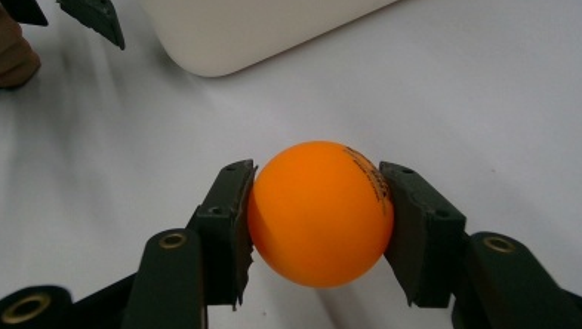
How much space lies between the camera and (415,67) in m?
0.199

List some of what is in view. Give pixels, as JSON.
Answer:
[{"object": "orange ball", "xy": [316, 211]}]

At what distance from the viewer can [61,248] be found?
0.161m

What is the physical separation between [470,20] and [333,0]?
0.319 ft

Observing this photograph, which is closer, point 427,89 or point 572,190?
point 572,190

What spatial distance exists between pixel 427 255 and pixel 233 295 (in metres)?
0.044

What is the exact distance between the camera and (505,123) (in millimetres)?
171

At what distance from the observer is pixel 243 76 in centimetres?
21.0

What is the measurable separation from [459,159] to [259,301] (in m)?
0.119

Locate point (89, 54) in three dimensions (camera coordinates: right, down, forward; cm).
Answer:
(-15.3, -8.4, 23.9)

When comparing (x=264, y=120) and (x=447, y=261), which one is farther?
(x=264, y=120)

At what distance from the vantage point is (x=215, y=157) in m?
0.180

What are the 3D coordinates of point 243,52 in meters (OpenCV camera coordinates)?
(-0.029, -0.067, 0.192)

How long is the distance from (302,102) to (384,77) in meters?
0.053

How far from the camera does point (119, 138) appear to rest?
0.194m

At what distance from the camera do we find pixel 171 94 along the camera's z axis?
0.209 meters

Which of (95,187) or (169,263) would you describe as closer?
(169,263)

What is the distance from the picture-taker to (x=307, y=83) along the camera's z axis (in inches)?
7.91
